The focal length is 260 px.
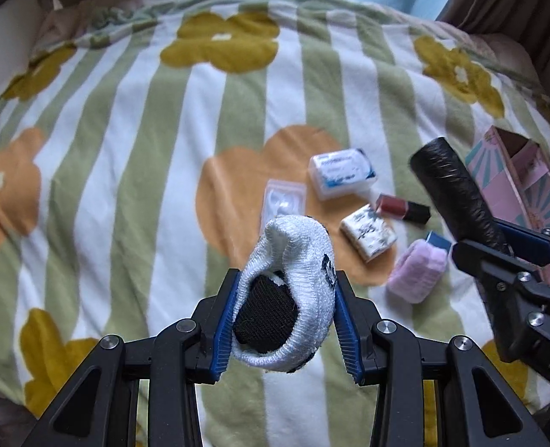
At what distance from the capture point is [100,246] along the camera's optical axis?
0.977 feet

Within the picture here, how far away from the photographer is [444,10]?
0.582 m

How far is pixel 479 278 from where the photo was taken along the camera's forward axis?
0.107 meters

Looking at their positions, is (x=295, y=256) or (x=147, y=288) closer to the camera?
(x=295, y=256)

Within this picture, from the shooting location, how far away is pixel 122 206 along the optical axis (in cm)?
31.5

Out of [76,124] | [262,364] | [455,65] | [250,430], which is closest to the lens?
[262,364]

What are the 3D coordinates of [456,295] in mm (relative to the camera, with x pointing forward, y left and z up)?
(311, -266, -111)

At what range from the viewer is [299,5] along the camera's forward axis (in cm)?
49.0

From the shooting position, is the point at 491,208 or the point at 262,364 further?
the point at 491,208

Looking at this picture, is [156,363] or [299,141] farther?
[299,141]

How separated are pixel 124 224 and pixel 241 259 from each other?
0.163 meters

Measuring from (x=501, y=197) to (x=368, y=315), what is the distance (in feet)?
1.265

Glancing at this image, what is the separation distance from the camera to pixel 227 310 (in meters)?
0.091

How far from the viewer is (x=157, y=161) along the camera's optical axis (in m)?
0.349

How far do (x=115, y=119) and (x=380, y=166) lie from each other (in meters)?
0.452

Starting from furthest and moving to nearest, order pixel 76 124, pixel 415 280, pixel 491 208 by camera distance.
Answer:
pixel 76 124 → pixel 491 208 → pixel 415 280

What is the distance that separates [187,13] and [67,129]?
43.2 centimetres

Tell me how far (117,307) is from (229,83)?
0.388 metres

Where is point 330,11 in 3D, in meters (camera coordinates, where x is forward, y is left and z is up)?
(0.479, -0.130, 0.517)

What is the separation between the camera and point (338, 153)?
1.155ft

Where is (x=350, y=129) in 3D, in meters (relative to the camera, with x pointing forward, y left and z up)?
(0.395, -0.122, 0.152)

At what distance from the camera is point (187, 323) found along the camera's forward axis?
80mm

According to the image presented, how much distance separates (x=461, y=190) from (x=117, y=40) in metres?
0.797
